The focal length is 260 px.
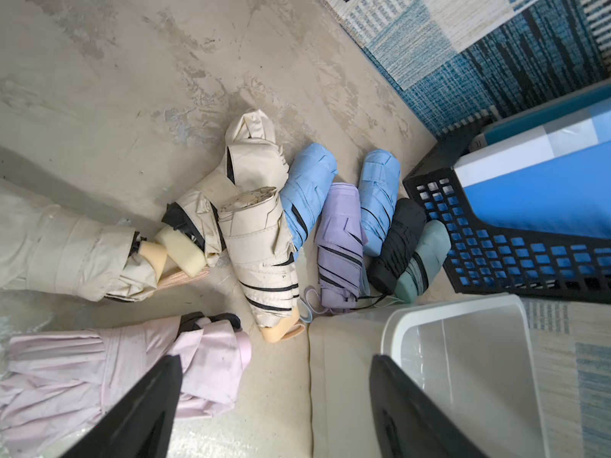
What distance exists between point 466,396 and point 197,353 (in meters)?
0.416

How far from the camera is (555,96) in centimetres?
53.9

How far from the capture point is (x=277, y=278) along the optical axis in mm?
246

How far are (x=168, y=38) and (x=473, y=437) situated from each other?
64.1 cm

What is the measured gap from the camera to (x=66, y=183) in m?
0.206

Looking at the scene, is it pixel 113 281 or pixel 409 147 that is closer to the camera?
pixel 113 281

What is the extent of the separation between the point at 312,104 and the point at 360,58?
0.181 metres

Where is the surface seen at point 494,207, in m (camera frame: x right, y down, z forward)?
(0.316, -0.035, 0.472)

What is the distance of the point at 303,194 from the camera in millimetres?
313

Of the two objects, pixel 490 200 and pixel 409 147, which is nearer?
pixel 490 200

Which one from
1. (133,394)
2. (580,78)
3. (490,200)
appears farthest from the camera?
(580,78)

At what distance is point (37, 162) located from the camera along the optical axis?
19.5 centimetres

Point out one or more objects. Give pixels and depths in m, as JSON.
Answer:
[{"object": "loose pink umbrella", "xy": [82, 377], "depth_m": 0.168}]

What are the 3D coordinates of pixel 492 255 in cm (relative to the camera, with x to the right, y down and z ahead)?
(32.2, 4.2, 49.0)

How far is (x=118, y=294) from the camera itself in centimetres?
19.3

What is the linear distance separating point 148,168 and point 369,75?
446mm

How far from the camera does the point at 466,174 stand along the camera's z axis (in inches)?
18.29

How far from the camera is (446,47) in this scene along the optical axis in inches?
19.85
